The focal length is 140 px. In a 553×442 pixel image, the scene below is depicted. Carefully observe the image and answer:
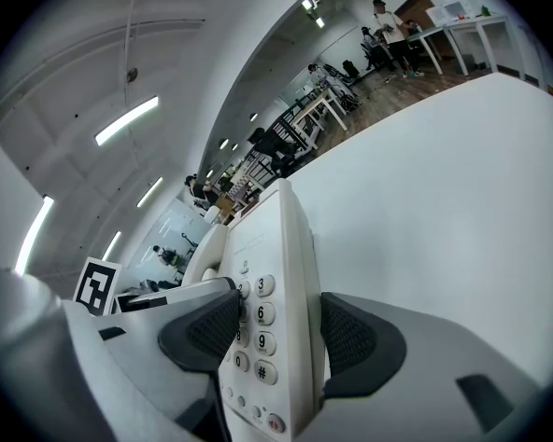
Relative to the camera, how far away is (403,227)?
90 mm

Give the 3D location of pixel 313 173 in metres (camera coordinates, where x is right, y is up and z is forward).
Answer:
(0.071, 0.091, 0.261)

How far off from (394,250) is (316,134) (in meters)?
3.870

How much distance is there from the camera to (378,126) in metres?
0.175

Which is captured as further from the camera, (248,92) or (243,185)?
(248,92)

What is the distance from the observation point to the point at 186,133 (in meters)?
3.357

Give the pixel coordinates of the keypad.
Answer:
[256,329]

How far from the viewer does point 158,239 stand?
13.646 ft

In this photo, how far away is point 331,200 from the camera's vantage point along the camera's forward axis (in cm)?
18.1

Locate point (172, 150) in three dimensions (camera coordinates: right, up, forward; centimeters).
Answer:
(-368.6, 251.2, 406.7)

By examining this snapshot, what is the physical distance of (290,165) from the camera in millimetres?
2725

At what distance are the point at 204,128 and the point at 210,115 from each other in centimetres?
51.0

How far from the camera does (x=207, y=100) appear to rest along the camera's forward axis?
7.970ft

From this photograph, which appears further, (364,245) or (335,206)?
(335,206)

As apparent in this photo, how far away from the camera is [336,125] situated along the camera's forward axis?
2673 millimetres

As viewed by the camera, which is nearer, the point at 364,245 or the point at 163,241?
the point at 364,245

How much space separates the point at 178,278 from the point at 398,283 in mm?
5535

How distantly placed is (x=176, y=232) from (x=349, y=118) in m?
6.134
